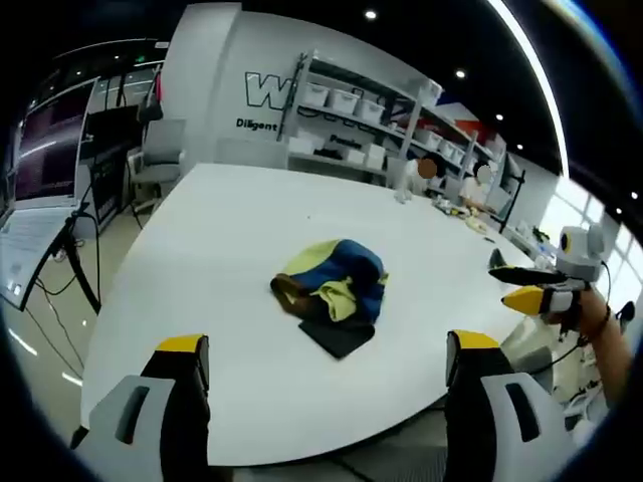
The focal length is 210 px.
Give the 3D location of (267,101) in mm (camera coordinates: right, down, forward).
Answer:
(-726, -1720, 2158)

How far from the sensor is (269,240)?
0.500 meters

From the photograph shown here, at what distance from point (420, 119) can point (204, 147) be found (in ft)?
10.688

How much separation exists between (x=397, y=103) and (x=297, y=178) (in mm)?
2753

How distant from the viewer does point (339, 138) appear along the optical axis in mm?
2761

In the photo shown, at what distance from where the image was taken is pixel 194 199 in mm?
583

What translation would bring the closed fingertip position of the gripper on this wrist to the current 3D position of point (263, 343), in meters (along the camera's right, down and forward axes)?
(-0.087, 0.097, 0.146)

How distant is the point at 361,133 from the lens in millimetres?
2826

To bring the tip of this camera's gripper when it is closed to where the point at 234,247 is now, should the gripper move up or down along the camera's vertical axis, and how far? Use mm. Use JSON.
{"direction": "up", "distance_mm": 36}

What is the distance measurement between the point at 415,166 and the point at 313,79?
1735mm

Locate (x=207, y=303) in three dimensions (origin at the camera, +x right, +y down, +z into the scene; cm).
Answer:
(-19.2, 10.2, 29.6)

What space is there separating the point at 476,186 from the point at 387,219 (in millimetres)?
2018

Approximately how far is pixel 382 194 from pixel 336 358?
109.6cm

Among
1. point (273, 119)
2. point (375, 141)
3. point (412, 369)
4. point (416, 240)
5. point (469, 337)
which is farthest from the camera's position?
point (375, 141)

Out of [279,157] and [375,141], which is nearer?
[279,157]

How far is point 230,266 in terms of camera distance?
0.385 meters

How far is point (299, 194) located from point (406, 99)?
101.36 inches

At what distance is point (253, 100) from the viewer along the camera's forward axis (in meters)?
2.086

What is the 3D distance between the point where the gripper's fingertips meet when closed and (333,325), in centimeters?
22.4

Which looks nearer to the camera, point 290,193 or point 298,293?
point 298,293

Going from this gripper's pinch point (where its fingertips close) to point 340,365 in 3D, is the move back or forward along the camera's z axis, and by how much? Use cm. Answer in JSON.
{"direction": "forward", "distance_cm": 14.6}

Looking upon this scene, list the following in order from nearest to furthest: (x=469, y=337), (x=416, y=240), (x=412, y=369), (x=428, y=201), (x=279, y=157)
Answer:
(x=469, y=337) → (x=412, y=369) → (x=416, y=240) → (x=279, y=157) → (x=428, y=201)

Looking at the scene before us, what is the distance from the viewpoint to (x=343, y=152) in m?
2.610

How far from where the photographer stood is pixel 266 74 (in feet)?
6.382

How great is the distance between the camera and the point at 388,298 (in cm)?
42.4

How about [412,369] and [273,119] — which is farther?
[273,119]

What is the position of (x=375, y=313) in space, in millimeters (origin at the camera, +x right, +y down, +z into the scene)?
(84, 125, 346)
